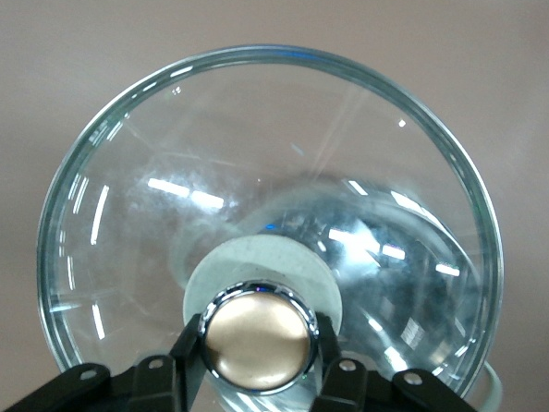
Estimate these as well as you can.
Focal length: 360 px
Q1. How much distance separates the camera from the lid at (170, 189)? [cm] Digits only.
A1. 24.4

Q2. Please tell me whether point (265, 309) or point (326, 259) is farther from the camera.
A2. point (326, 259)

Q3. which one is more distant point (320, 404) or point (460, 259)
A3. point (460, 259)

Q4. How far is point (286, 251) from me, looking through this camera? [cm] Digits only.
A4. 15.8

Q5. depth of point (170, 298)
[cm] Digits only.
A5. 24.0

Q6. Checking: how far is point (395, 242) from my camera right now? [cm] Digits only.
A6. 21.6

